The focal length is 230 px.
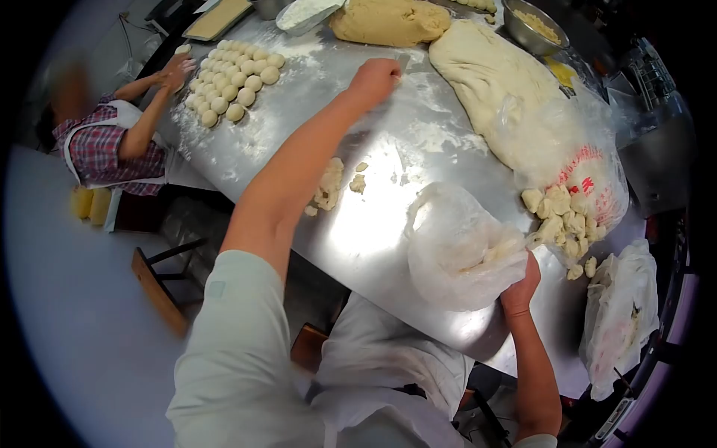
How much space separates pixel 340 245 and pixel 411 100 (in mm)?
328

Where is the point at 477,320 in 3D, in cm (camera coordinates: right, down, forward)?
(24.2, 20.2, 37.3)

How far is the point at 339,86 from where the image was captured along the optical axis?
44.8 cm

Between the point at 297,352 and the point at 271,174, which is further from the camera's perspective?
the point at 297,352

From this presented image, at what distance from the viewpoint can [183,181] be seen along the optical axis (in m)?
0.698

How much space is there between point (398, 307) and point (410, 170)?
25.5cm

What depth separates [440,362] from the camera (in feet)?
1.438

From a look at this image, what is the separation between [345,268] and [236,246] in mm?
226

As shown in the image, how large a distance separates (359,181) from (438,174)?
0.150m

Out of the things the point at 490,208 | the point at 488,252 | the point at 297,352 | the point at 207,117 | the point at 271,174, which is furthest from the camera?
the point at 297,352

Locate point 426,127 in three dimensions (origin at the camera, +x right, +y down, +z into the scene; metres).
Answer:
(0.143, -0.181, 0.418)

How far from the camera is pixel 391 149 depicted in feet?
1.381

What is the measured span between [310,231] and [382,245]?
137 mm

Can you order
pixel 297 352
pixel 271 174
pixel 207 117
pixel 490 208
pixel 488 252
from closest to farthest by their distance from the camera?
1. pixel 271 174
2. pixel 488 252
3. pixel 490 208
4. pixel 207 117
5. pixel 297 352

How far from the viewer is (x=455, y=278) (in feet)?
0.920

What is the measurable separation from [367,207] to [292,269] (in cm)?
105.9

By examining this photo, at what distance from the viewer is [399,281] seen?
1.318 ft

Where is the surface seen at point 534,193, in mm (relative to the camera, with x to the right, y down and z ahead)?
(358, -49, 351)

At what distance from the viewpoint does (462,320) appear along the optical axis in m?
0.378

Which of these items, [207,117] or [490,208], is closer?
[490,208]

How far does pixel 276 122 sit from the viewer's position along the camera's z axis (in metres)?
0.457

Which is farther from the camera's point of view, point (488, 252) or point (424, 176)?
point (424, 176)

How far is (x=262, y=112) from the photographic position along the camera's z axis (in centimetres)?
46.4
